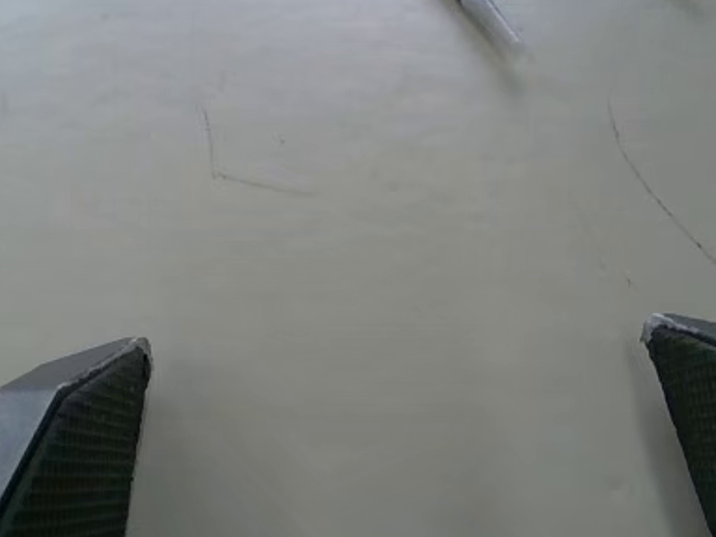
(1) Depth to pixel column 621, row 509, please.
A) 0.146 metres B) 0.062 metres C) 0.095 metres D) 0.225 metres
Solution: C
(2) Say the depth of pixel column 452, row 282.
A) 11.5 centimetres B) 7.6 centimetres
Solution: A
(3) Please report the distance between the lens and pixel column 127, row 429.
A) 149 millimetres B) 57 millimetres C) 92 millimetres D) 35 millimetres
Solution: C
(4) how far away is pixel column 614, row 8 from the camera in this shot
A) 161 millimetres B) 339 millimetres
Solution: A
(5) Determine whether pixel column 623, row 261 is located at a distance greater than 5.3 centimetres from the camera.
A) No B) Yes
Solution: B
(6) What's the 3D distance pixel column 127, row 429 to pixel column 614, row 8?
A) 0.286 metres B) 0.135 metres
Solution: B
